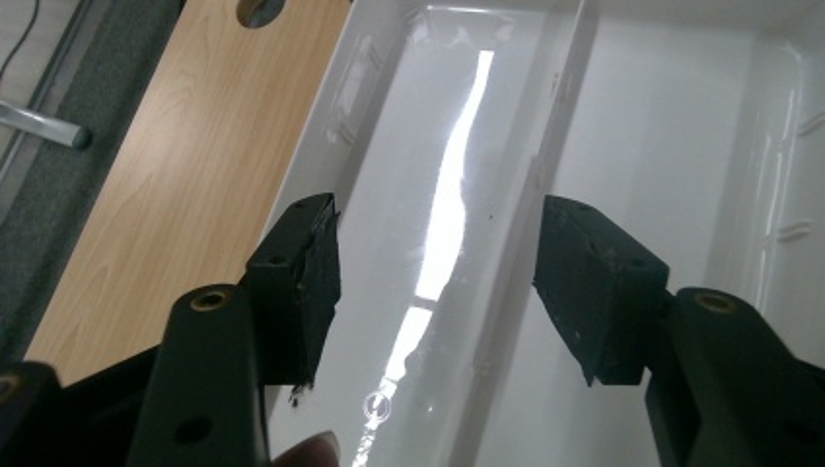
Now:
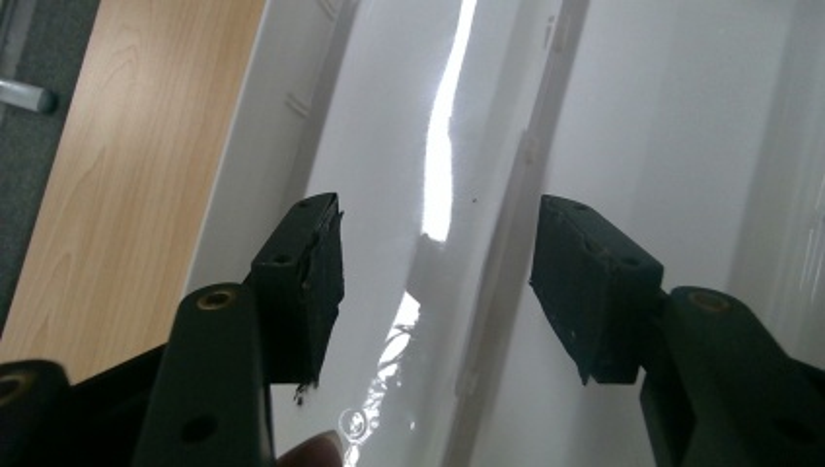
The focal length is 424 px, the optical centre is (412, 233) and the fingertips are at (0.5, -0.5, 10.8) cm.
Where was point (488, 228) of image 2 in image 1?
[501, 240]
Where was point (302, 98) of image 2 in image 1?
[351, 128]
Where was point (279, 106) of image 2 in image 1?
[333, 132]
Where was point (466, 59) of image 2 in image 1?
[482, 104]
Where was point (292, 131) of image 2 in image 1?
[340, 156]
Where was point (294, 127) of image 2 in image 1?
[342, 152]
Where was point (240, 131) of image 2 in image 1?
[299, 150]
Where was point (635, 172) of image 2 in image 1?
[627, 198]
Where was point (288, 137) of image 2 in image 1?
[336, 160]
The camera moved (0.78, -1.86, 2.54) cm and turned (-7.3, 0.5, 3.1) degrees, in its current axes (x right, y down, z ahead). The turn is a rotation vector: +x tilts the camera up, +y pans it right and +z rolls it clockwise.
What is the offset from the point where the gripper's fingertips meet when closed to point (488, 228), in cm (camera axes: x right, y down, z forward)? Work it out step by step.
Match in image 1: (501, 240)
Lens distortion: small
Corrected for the turn = (501, 240) rotated by (7.3, -0.5, -3.1) degrees = (497, 181)
Disparity in y = 181 - 228 = -47 px
Pixels from centre = 181 - 233 = -52 px
Depth = (focal length × move down - pixels from centre × move ahead) / disparity = (424 × (-1.86) - (-52) × 2.54) / (-47) = (-788.64 - (-132.08)) / (-47) = -656.56 / (-47) = 14.0 cm
Right of the camera = (x - centre x) × depth / focal length = (488 - 412) × 14.0 / 424 = 2.5 cm
Down from the camera = (y - centre y) × depth / focal length = (228 - 233) × 14.0 / 424 = -0.2 cm
From the fingertips = (right, down, depth) - fingertips = (2.5, -0.2, 14.0) - (0.5, -0.5, 10.8) = (2.0, 0.3, 3.2) cm
Is that point where the fingertips would close? no
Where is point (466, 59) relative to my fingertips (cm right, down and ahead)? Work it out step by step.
Match in image 1: (482, 104)
Lens distortion: small
Corrected for the turn = (482, 104) rotated by (7.3, -0.5, -3.1) degrees = (473, 39)
Disparity in y = 39 - 59 = -20 px
Pixels from centre = 39 - 233 = -194 px
Depth = (focal length × move down - pixels from centre × move ahead) / disparity = (424 × (-1.86) - (-194) × 2.54) / (-20) = (-788.64 - (-492.76)) / (-20) = -295.88 / (-20) = 14.8 cm
Right of the camera = (x - centre x) × depth / focal length = (466 - 412) × 14.8 / 424 = 1.9 cm
Down from the camera = (y - centre y) × depth / focal length = (59 - 233) × 14.8 / 424 = -6.1 cm
From the fingertips = (right, down, depth) - fingertips = (1.9, -6.1, 14.8) - (0.5, -0.5, 10.8) = (1.4, -5.6, 4.0) cm
Is that point where the fingertips would close? no
